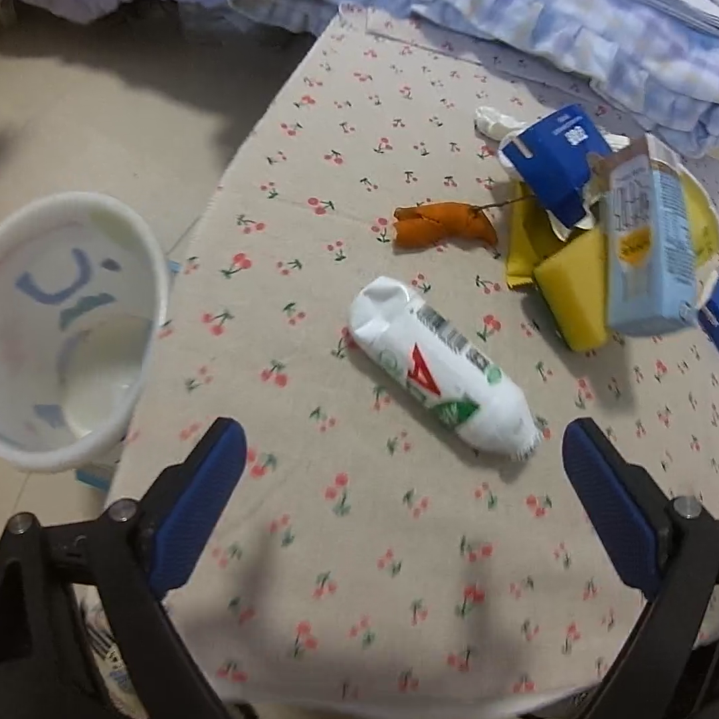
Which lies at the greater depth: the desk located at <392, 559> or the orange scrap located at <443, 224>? the orange scrap
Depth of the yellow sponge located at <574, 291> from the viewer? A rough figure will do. 223 millimeters
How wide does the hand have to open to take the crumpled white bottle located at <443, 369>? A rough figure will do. 37 millimeters
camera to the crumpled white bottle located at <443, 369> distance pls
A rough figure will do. 189 millimeters
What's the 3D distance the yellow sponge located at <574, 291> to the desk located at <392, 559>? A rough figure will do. 174 millimeters
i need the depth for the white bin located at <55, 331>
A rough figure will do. 285 millimeters
